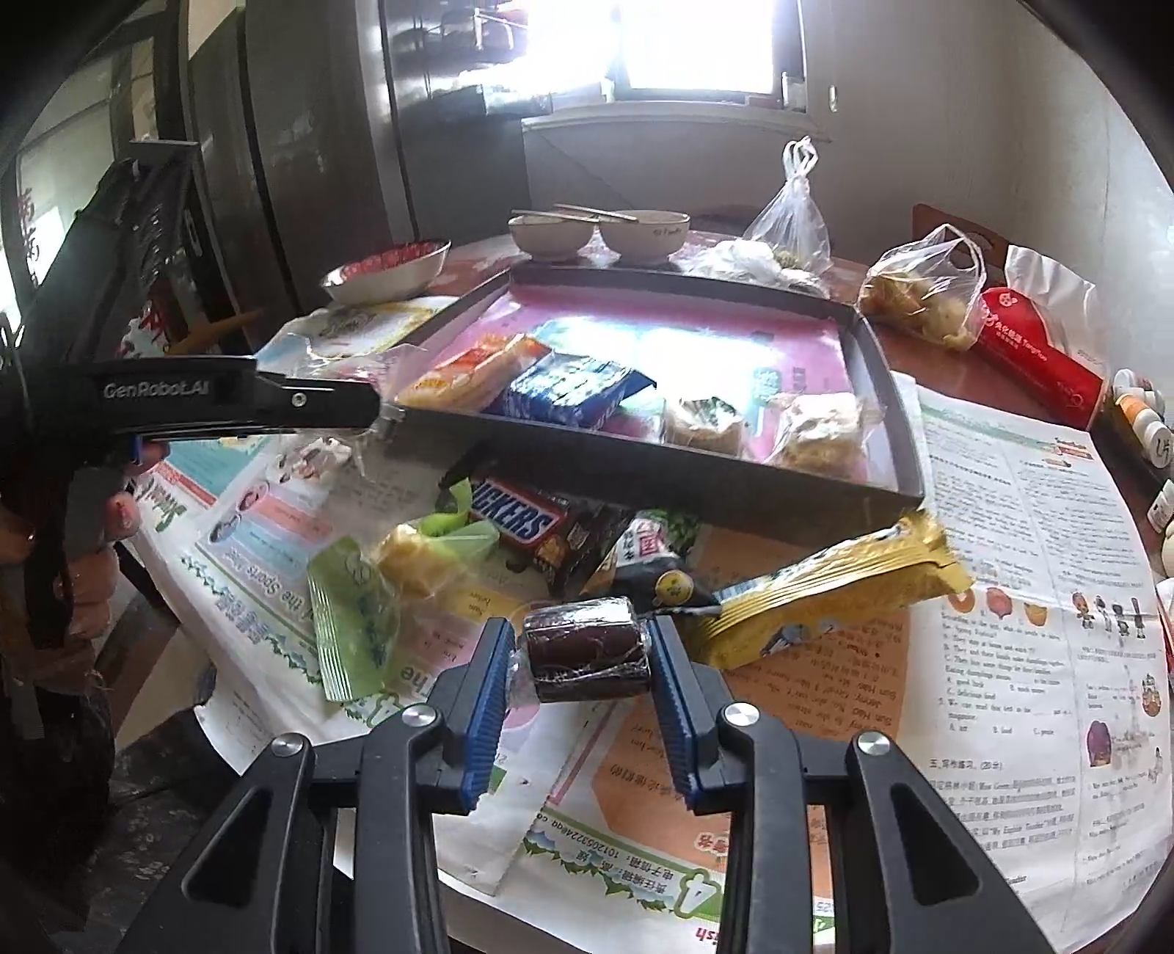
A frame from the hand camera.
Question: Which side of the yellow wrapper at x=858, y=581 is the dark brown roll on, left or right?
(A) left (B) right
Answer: (A) left

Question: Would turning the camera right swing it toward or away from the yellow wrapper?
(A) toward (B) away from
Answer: (A) toward

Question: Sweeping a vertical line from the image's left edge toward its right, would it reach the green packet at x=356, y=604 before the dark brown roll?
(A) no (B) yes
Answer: (B) yes

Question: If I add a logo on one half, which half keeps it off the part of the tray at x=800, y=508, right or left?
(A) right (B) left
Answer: (B) left

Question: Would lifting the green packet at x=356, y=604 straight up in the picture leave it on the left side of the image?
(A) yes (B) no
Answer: (A) yes

